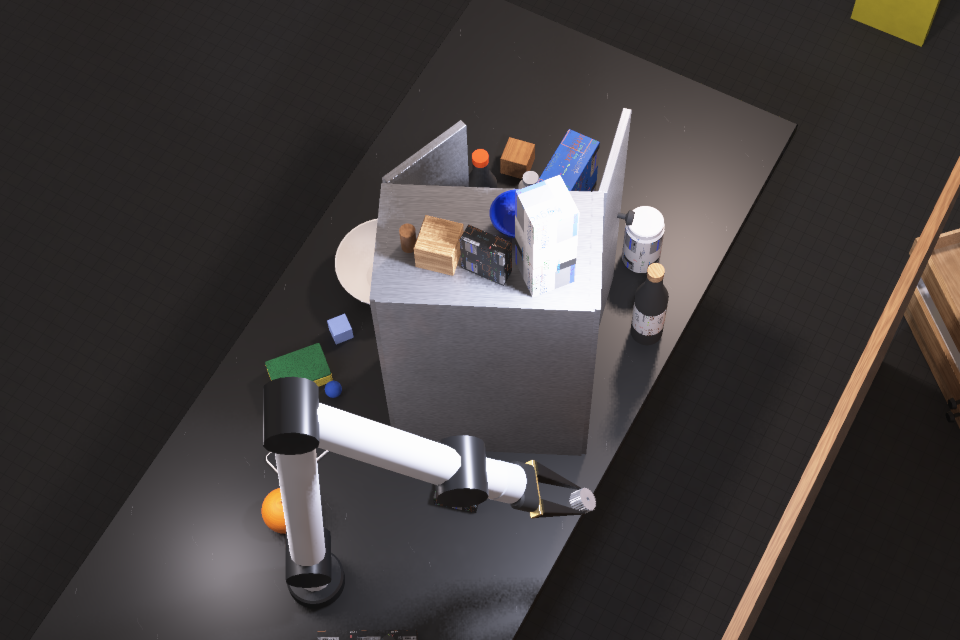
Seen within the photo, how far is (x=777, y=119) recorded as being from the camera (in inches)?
127.15

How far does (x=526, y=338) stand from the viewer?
98.46 inches

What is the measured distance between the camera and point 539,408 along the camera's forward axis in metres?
2.730

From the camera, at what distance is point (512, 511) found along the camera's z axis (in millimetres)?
2855

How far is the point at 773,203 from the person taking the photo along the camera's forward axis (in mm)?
4034

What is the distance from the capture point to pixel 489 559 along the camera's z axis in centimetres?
281.5

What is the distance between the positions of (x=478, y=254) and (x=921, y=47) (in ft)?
7.496

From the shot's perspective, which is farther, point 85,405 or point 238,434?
point 85,405

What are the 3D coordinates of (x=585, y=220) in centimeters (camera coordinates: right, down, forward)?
(16.2, -15.3, 248.2)

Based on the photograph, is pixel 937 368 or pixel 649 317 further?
pixel 937 368

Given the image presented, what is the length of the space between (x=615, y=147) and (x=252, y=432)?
0.881 metres

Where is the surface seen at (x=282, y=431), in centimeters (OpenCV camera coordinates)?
(-26.2, 14.8, 213.6)

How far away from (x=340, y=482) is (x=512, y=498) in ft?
1.865

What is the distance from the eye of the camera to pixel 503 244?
2.364m

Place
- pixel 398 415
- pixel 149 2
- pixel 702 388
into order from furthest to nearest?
pixel 149 2, pixel 702 388, pixel 398 415

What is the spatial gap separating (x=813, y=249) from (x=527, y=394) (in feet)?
4.973

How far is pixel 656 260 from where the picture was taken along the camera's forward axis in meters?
3.045
